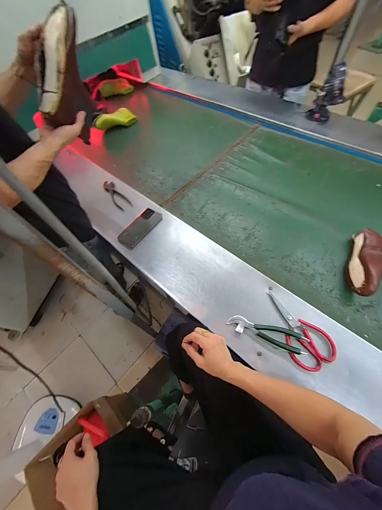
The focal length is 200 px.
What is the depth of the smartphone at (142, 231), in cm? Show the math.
Opposite edges: (123, 245), (156, 211)
True size across the view ≈ 17.5 cm
Size in the image = sqrt((156 - 123)^2 + (245 - 211)^2) = 47 px
Distance from the camera = focal length * true size / size in the image = 200 * 17.5 / 47 = 74.5 cm
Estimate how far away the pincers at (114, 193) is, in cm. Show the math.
Opposite edges: (108, 181), (130, 206)
True size across the view ≈ 13.9 cm
Size in the image = sqrt((130 - 108)^2 + (206 - 181)^2) = 33 px
Distance from the camera = focal length * true size / size in the image = 200 * 13.9 / 33 = 84.2 cm
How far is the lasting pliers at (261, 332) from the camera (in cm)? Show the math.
Opposite edges: (225, 323), (307, 353)
True size across the view ≈ 22.2 cm
Size in the image = sqrt((307 - 225)^2 + (353 - 323)^2) = 87 px
Distance from the camera = focal length * true size / size in the image = 200 * 22.2 / 87 = 51.0 cm
